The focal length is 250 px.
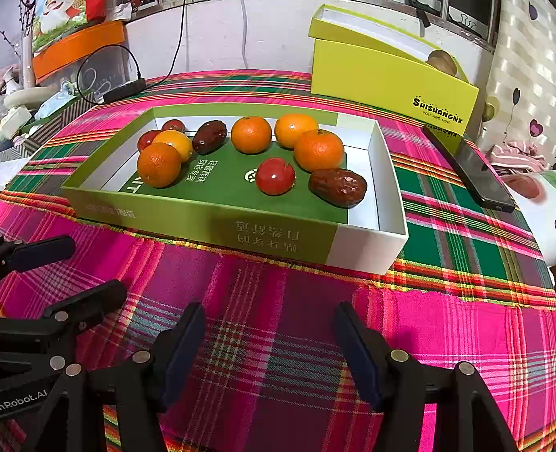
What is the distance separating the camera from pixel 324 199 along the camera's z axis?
17.3cm

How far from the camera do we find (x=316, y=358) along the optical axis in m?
0.107

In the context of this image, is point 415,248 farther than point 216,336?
Yes

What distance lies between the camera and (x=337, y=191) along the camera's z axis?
16.0 cm

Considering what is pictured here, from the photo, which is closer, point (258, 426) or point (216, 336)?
point (258, 426)

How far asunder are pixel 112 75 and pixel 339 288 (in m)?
0.781

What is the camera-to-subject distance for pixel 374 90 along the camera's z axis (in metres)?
0.326

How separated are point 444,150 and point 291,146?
20.1 centimetres

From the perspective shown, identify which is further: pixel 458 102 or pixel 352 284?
pixel 458 102

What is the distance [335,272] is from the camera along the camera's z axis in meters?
0.139

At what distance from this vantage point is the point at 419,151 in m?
0.251

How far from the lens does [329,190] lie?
0.535 ft

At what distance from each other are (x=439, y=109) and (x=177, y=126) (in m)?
0.379

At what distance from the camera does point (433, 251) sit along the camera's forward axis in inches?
5.96

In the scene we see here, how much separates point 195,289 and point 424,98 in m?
0.402

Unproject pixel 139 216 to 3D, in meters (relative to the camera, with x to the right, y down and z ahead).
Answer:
(-0.089, -0.007, 0.142)

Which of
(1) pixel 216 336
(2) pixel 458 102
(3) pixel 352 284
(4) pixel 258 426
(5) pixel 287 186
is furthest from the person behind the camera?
(2) pixel 458 102

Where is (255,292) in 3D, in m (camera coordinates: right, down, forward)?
(-0.012, 0.036, 0.130)

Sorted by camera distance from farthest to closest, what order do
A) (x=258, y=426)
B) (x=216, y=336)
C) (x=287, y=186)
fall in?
(x=287, y=186)
(x=216, y=336)
(x=258, y=426)

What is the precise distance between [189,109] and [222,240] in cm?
17.4

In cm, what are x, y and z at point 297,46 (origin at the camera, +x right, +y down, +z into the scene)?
(5.0, -42.4, 47.0)

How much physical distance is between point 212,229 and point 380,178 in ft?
0.421

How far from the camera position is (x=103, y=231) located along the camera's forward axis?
0.156 metres
